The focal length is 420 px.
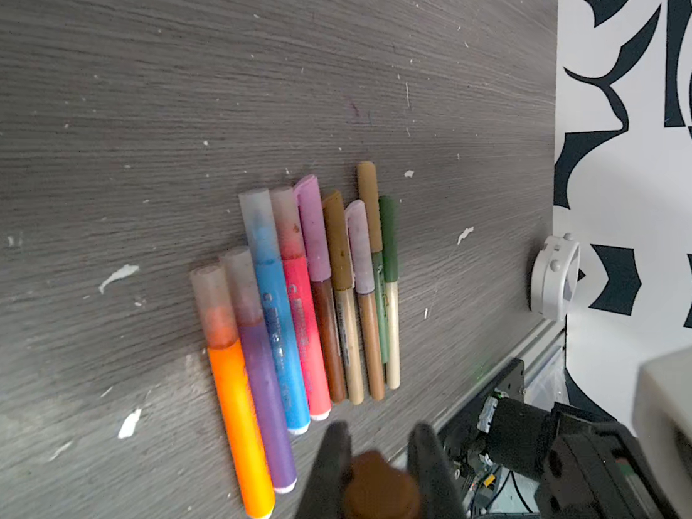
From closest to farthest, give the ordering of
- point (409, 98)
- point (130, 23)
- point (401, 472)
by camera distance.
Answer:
1. point (401, 472)
2. point (130, 23)
3. point (409, 98)

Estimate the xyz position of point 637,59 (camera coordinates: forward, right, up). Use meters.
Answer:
(0.552, 0.420, 0.268)

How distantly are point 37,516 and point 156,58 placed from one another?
0.569 feet

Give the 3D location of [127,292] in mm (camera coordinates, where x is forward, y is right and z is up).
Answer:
(187, -91, -12)

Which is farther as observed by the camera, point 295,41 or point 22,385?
point 295,41

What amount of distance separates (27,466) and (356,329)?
0.182 m

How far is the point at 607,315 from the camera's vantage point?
25.60 inches

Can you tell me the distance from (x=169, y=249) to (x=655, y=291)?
670mm

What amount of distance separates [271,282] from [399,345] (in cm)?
15.5

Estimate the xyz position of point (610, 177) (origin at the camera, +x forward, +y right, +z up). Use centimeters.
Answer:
(60.6, 40.5, 11.8)

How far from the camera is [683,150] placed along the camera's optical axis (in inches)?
21.17

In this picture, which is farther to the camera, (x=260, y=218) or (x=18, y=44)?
(x=260, y=218)

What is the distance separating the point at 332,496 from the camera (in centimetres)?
7.6

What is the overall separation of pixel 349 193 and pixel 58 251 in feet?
0.537

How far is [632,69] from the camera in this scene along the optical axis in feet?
1.833

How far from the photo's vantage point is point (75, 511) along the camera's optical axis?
0.613 feet

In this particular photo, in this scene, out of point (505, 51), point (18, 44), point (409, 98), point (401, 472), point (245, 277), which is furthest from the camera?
point (505, 51)

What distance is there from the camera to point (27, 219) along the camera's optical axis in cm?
15.9

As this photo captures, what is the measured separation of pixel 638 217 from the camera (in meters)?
0.591

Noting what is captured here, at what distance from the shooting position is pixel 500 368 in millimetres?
503

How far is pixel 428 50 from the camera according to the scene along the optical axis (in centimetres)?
32.8

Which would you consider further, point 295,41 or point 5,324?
point 295,41

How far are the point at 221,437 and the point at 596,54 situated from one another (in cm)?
67.9
